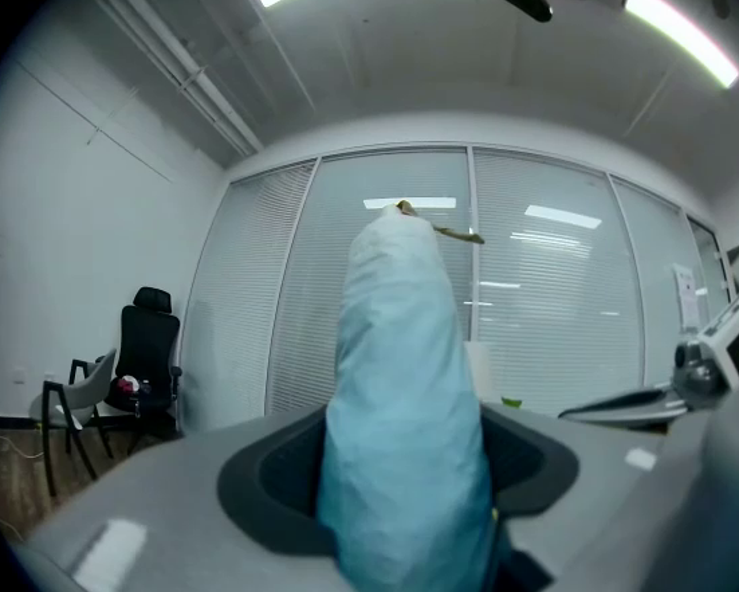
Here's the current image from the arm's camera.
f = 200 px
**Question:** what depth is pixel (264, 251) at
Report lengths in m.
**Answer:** 1.309 m

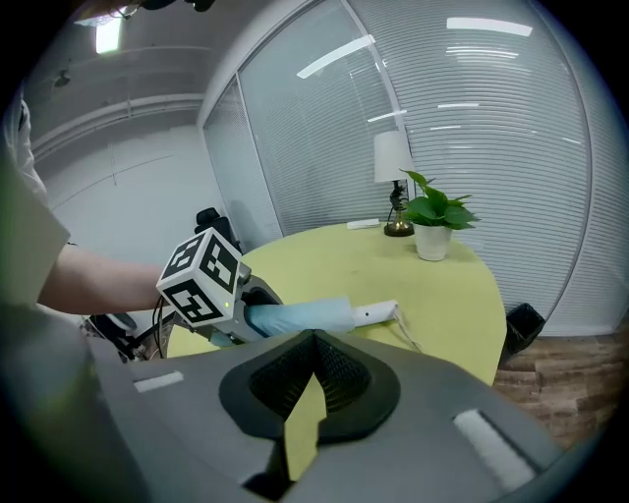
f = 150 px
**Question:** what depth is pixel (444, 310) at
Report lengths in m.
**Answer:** 0.193 m

